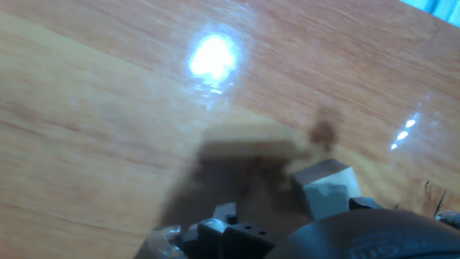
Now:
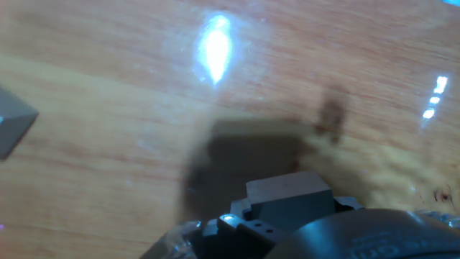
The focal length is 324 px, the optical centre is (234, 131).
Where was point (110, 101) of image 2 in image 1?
[69, 63]
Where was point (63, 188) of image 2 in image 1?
[3, 152]
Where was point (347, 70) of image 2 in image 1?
[325, 68]
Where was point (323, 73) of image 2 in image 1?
[299, 68]
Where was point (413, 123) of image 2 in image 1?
[383, 132]
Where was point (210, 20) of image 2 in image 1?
out of view
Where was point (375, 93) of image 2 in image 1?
[350, 97]
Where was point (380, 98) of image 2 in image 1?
[354, 103]
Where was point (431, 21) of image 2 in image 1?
[414, 31]
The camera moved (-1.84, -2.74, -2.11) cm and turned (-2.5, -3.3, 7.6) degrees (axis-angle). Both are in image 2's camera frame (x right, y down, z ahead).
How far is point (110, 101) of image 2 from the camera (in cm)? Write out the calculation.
In image 1: (69, 63)
Lens distortion: small
With the camera's turn undone = (69, 63) rotated by (2.5, 3.3, -7.6) degrees = (82, 71)
Disparity in y = 71 - 101 = -30 px
Pixels from centre = 71 - 131 = -60 px
Depth = (focal length * move down - pixels from centre * move ahead) / disparity = (324 * (-2.74) - (-60) * (-2.11)) / (-30) = (-887.76 - 126.6) / (-30) = -1014.36 / (-30) = 33.8 cm
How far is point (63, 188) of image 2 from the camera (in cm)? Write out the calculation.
In image 1: (3, 152)
Lens distortion: small
With the camera's turn undone = (3, 152) rotated by (2.5, 3.3, -7.6) degrees = (34, 165)
Disparity in x = 34 - 63 = -29 px
Pixels from centre = 34 - 234 = -200 px
Depth = (focal length * move right - pixels from centre * move ahead) / disparity = (324 * (-1.84) - (-200) * (-2.11)) / (-29) = (-596.16 - 422) / (-29) = -1018.16 / (-29) = 35.1 cm
